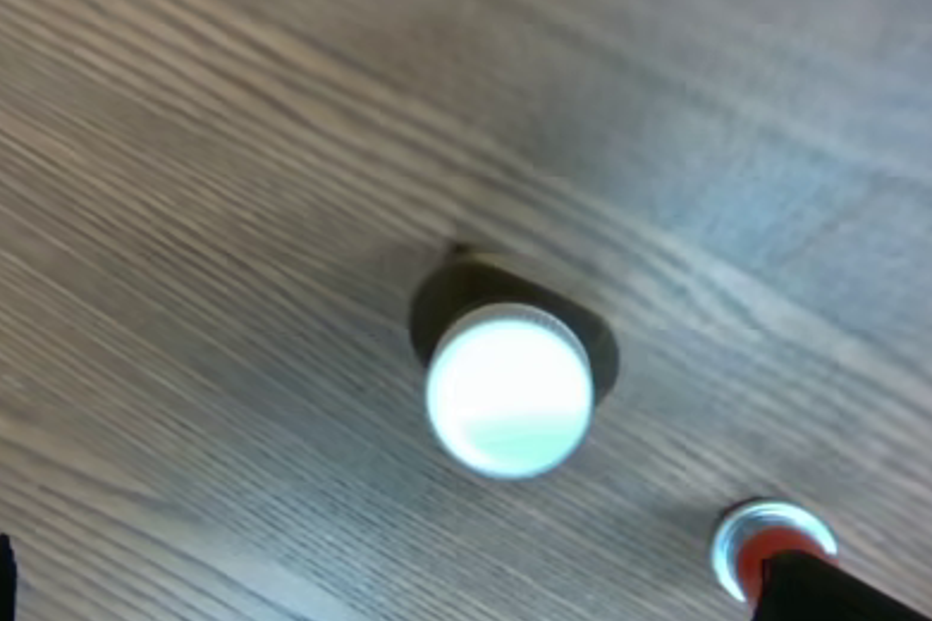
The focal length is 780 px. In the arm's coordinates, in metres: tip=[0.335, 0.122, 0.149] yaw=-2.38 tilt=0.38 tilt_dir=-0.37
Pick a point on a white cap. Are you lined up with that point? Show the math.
White cap: pixel (510, 373)
Spot straight below the gripper: (426, 446)
Error right in the picture ~ 0.016 m
Error up in the picture ~ 0.015 m
Picture right, in the arm's axes = (cos(yaw), sin(yaw)) = (cos(-2.38), sin(-2.38)) = (-0.724, -0.690)
Picture up, in the arm's axes = (-sin(yaw), cos(yaw)) = (0.690, -0.724)
Move = error right * picture right + error up * picture up = 0.016 * (-0.724, -0.690) + 0.015 * (0.690, -0.724) = (-0.001, -0.022) m
New position = tip + move = (0.335, 0.122) + (-0.001, -0.022) = (0.334, 0.100) m
Length of the move = sqrt((-0.001)**2 + (-0.022)**2) = 0.022 m
Lined up (within 0.02 m)? 0.022 >= 0.02, so no
